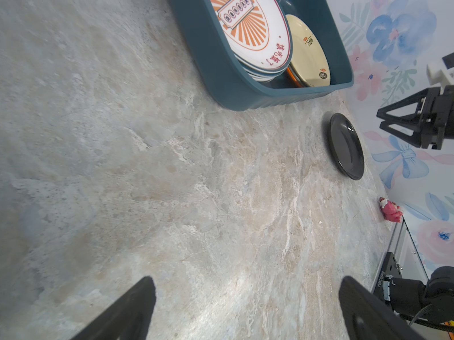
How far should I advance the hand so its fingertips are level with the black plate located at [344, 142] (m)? Approx. 0.371m.
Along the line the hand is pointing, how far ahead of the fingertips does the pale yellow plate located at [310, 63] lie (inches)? Approx. 15.7in.
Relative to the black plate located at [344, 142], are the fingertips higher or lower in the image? Lower.
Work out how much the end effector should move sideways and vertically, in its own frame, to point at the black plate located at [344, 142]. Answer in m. 0.221m to the right, 0.051m down.
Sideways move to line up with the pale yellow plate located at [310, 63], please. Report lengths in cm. 12.7cm to the right.
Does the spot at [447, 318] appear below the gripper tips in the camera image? Yes.
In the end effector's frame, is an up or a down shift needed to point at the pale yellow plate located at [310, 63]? Up.
